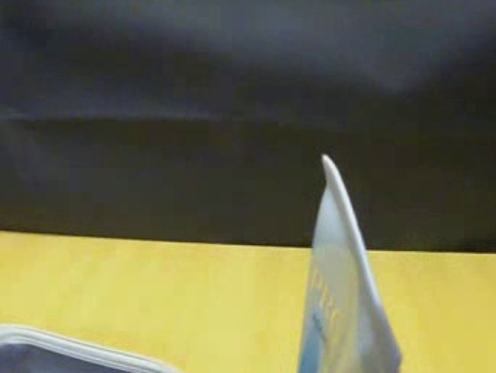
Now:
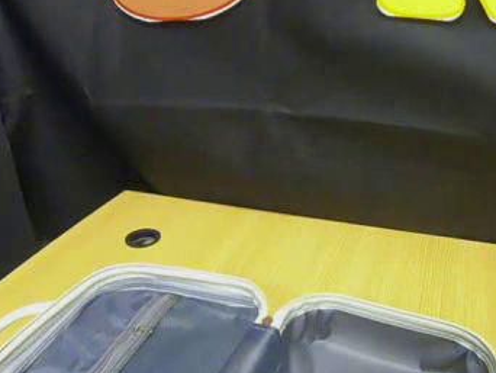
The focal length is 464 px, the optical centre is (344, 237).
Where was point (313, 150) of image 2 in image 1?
[50, 156]
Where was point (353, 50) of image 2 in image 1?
[76, 35]
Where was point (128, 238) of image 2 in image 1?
out of view
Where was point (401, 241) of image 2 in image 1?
[155, 253]
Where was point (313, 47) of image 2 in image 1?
[41, 38]
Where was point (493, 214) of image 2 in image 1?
[259, 210]
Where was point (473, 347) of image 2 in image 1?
out of view
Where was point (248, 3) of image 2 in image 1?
out of view
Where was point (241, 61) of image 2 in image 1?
out of view
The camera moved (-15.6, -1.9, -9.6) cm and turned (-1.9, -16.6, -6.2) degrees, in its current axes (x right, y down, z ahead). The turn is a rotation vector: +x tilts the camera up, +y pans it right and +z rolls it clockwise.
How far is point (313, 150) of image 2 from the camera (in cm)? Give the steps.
Match in image 1: (50, 156)
Lens distortion: too large to triangulate
Estimated depth ≈ 67.2 cm
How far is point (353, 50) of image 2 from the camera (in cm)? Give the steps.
Match in image 1: (76, 35)
Lens distortion: too large to triangulate
Estimated depth ≈ 58.1 cm
